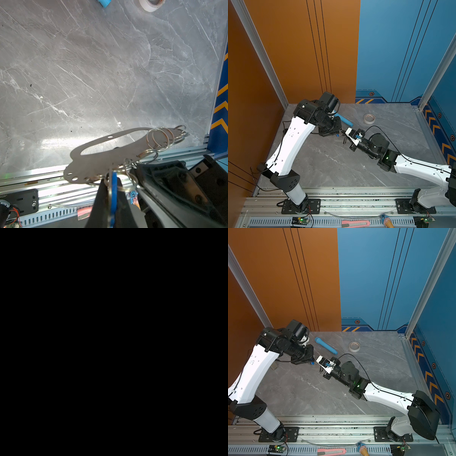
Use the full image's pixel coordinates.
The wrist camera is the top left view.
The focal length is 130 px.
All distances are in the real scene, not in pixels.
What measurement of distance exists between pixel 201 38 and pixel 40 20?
572mm

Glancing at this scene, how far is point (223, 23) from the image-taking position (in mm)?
542

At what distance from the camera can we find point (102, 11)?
0.355 m

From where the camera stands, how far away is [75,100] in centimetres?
37.3

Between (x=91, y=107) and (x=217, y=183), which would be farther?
(x=91, y=107)

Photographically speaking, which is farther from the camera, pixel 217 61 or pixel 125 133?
pixel 217 61

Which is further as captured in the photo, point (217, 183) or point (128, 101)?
point (128, 101)

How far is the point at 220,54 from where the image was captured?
570mm

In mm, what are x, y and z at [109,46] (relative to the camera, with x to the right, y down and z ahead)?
(-15, -190, 381)

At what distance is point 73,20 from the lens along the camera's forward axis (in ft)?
1.089

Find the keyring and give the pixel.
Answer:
(100,158)

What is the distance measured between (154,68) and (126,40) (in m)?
0.138

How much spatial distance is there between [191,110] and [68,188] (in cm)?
56.6

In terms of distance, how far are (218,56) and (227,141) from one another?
1.255 ft

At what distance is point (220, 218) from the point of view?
105mm

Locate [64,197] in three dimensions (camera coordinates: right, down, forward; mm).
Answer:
(-163, 258, 422)

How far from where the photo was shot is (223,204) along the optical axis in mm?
116

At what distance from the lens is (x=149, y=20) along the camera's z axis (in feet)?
1.360
